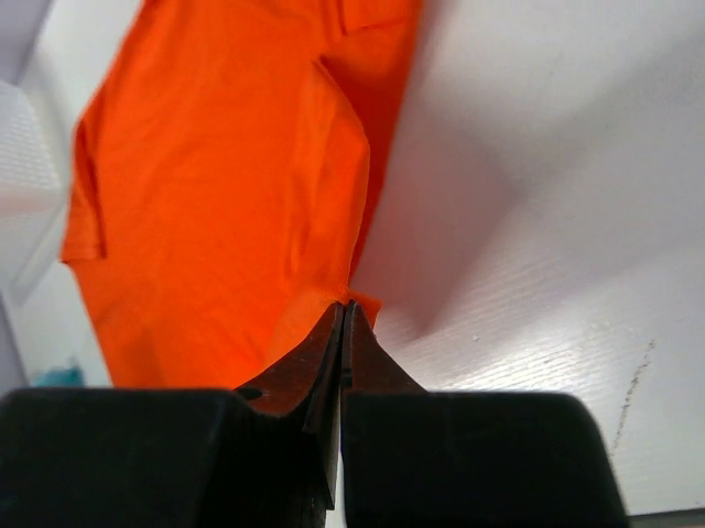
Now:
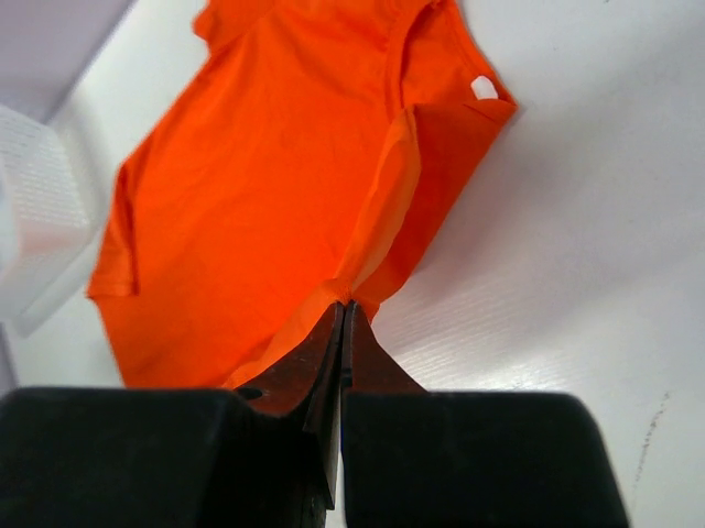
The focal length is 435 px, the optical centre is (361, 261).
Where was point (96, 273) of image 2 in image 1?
[67, 236]
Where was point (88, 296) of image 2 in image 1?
[63, 261]
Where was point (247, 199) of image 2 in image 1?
[195, 146]
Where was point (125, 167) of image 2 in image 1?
[82, 123]
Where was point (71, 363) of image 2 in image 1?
[57, 331]
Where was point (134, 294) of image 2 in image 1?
[103, 257]
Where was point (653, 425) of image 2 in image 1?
[635, 381]
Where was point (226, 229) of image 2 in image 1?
[178, 181]
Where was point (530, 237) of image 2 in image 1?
[486, 159]
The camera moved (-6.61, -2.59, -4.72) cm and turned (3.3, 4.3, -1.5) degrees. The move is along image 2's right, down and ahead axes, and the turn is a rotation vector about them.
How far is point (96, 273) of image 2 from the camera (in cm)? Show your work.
Same point in image 1: (67, 236)
Lens distortion: small
Without the rotation = (67, 236) rotated by (-3.3, -4.3, 1.5) degrees = (18, 252)
Shift in x = 18 - 96 = -78 px
Pixels from centre = 18 - 361 = -343 px
Depth = (focal length × move right - pixels from centre × move ahead) / shift = (435 × (-6.61) - (-343) × (-4.72)) / (-78) = (-2875.35 - 1618.96) / (-78) = -4494.31 / (-78) = 57.6 cm
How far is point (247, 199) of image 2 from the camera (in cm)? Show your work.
Same point in image 1: (195, 146)
Lens distortion: small
Without the rotation = (195, 146) rotated by (-3.3, -4.3, 1.5) degrees = (162, 164)
Shift in x = 162 - 247 = -85 px
Pixels from centre = 162 - 361 = -199 px
Depth = (focal length × move right - pixels from centre × move ahead) / shift = (435 × (-6.61) - (-199) × (-4.72)) / (-85) = (-2875.35 - 939.28) / (-85) = -3814.63 / (-85) = 44.9 cm
